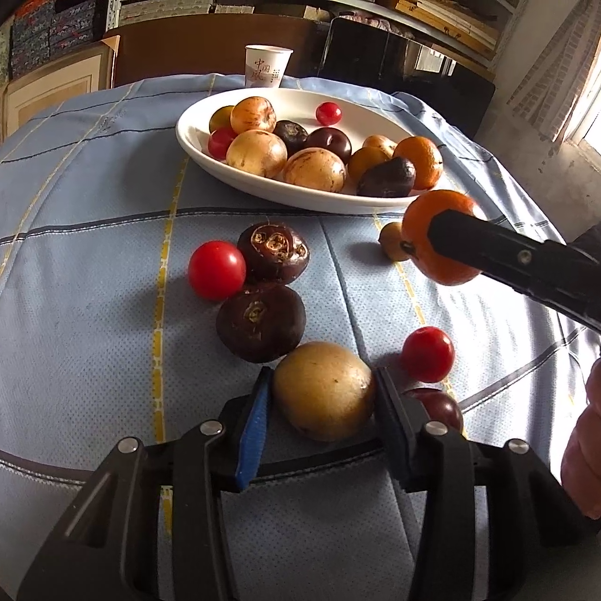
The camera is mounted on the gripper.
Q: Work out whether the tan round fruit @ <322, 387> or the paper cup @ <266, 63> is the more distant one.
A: paper cup
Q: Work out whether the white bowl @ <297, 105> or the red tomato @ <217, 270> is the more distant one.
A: white bowl
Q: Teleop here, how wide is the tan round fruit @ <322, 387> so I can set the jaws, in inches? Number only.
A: 1.7
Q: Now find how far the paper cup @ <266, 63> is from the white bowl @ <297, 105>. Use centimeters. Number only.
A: 10.7
